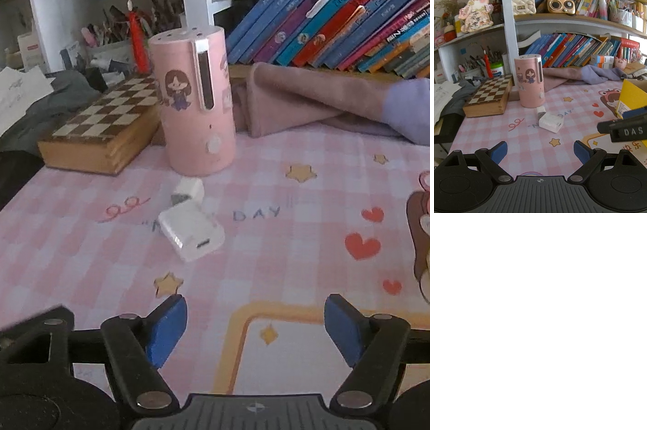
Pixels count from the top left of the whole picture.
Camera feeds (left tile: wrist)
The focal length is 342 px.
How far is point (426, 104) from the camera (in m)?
0.423
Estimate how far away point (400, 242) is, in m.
0.308
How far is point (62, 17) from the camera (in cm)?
62.3
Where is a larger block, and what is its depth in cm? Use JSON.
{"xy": [191, 232], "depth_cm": 29.8}
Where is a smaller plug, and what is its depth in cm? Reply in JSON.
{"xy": [188, 191], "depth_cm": 33.9}
